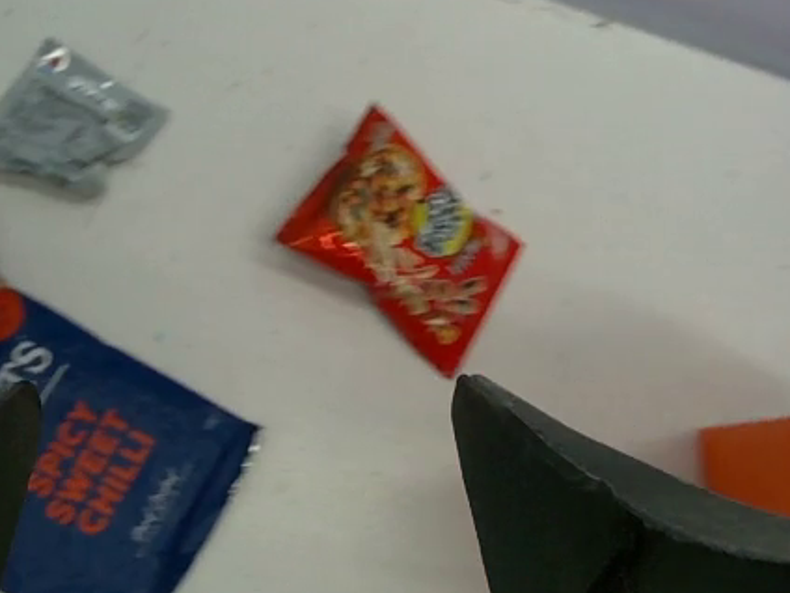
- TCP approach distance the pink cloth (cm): Not in frame
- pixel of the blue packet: (116, 496)
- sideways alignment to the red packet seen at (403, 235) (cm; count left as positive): -8.0
